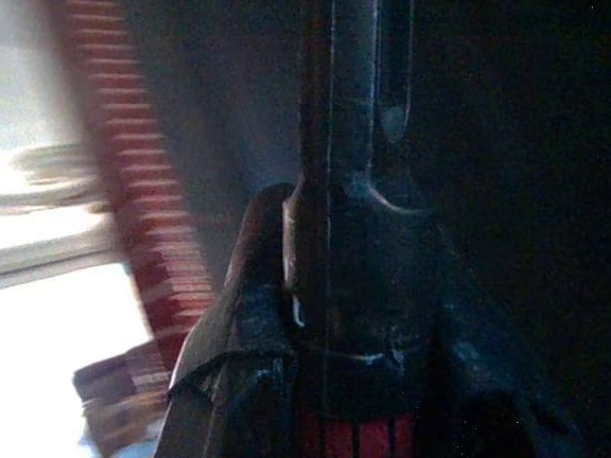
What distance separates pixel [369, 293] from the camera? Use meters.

Looks like 0.058 meters.

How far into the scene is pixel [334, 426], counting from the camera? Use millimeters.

61 millimeters from the camera.

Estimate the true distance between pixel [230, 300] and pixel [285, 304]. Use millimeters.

Best guess: 8 millimeters.

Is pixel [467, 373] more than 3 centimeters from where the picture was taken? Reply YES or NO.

YES

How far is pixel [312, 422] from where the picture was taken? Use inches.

It's about 2.5 inches away.

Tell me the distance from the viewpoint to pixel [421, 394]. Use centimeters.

Maybe 6.1 centimeters.

